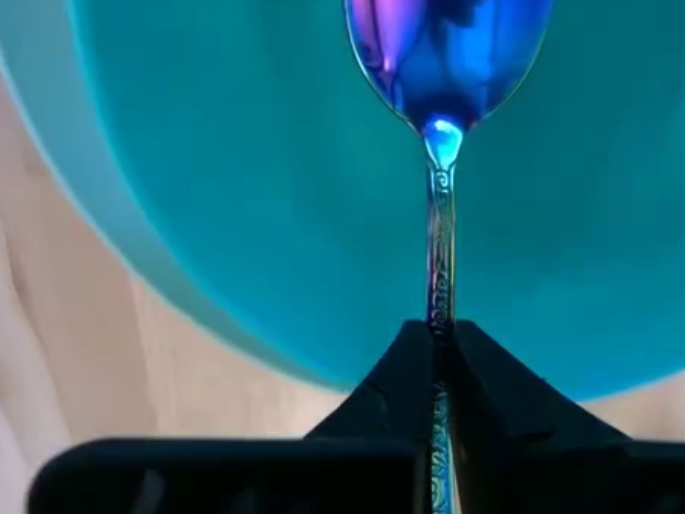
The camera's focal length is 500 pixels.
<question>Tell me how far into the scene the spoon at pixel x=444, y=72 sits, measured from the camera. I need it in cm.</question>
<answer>The depth is 10.5 centimetres.</answer>
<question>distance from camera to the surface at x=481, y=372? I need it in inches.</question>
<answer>I'd say 3.0 inches.</answer>
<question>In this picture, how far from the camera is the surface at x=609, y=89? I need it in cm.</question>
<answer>It's 14.6 centimetres away.</answer>
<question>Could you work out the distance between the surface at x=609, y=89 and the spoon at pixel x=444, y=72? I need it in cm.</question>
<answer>Roughly 7.5 centimetres in a straight line.</answer>
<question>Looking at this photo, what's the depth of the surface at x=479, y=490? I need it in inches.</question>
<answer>2.9 inches.</answer>
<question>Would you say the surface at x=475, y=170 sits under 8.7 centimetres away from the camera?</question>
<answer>no</answer>
